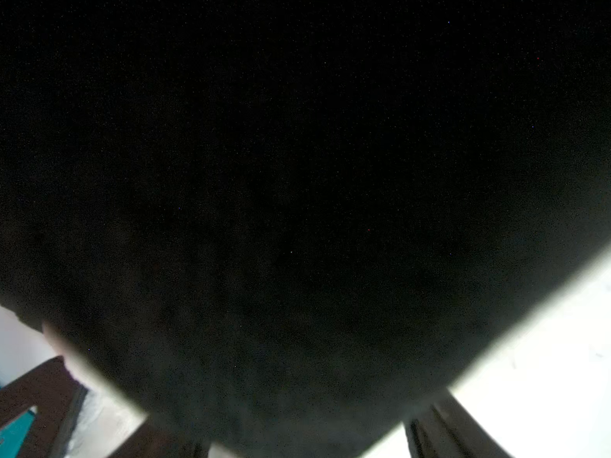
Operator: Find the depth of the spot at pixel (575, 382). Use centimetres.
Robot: 7.6cm
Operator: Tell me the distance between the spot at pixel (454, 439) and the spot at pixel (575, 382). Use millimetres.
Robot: 50mm
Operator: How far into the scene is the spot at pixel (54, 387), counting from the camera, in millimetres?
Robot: 119mm
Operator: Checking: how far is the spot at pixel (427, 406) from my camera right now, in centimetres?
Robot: 7.2cm
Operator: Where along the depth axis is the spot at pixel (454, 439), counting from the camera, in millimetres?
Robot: 62mm
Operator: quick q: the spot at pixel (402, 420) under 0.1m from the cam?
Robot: Yes
